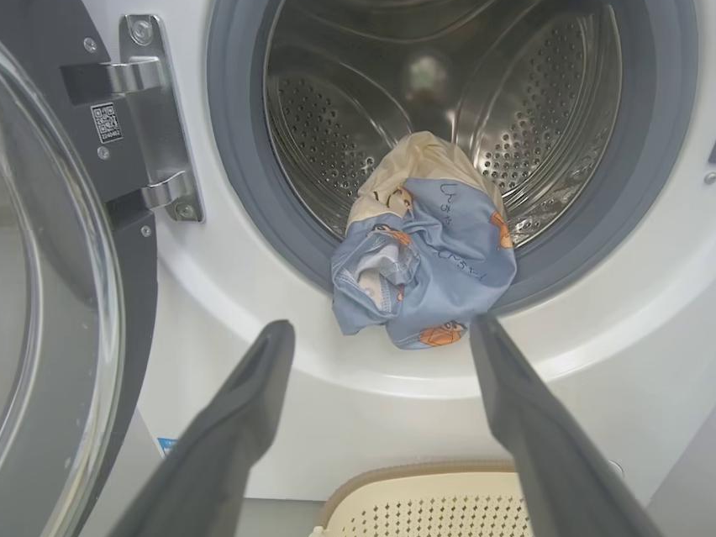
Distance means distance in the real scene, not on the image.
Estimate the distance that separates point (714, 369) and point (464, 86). 18.9 in.
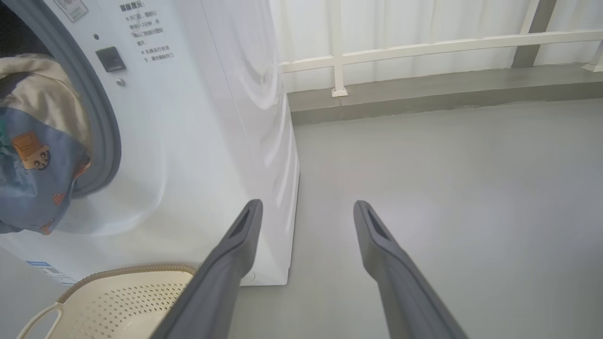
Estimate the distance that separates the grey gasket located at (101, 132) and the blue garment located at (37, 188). 6.0 in.
